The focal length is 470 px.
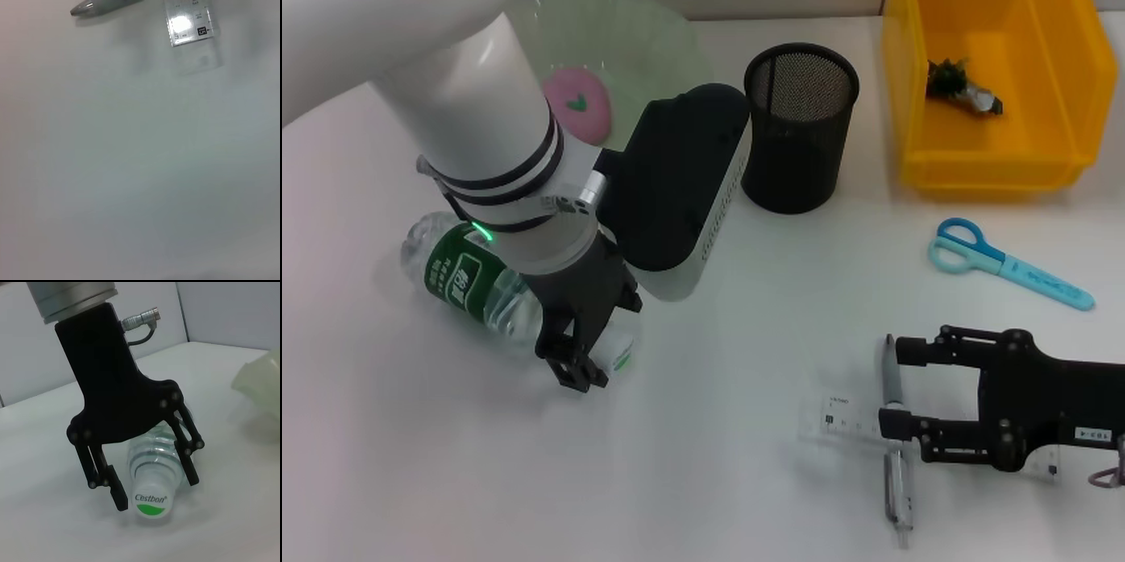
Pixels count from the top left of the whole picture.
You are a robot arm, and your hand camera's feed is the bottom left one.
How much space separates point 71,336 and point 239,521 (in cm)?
18.8

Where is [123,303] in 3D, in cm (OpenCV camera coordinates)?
(-3.2, -23.3, 91.4)

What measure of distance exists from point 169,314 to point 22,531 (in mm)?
645

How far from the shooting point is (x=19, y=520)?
0.448m

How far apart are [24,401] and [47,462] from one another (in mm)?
312

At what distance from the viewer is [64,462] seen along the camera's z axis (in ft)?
1.805

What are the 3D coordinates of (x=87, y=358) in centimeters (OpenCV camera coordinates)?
(-3.5, -4.3, 31.8)

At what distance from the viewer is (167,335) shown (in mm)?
971

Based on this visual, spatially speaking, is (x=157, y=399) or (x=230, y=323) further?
(x=230, y=323)

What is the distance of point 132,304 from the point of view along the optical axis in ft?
3.027

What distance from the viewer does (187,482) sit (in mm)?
439

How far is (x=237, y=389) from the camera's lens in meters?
0.479

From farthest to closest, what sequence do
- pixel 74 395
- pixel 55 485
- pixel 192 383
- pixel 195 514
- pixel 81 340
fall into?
pixel 74 395 > pixel 192 383 > pixel 55 485 > pixel 195 514 > pixel 81 340

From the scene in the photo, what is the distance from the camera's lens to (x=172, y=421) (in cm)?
34.6

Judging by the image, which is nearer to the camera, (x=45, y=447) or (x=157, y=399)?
(x=157, y=399)

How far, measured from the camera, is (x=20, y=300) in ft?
2.734

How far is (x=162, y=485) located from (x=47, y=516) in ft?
0.460

